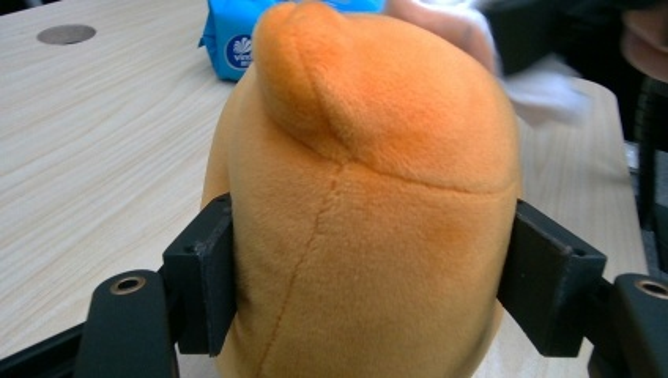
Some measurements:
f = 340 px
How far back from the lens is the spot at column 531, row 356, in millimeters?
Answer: approx. 160 mm
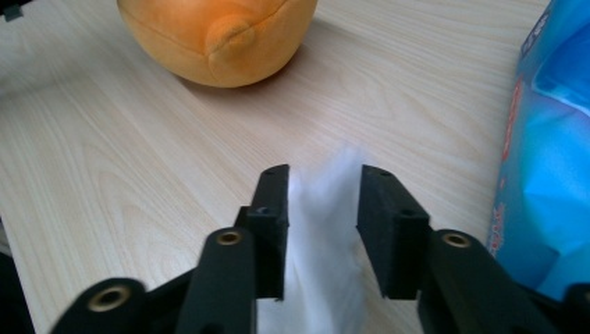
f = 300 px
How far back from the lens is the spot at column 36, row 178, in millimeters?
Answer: approx. 224 mm
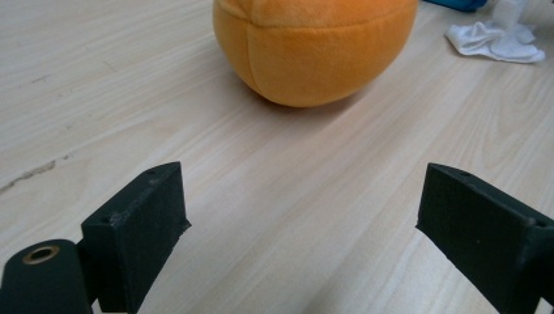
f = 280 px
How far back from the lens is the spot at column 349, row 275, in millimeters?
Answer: approx. 144 mm
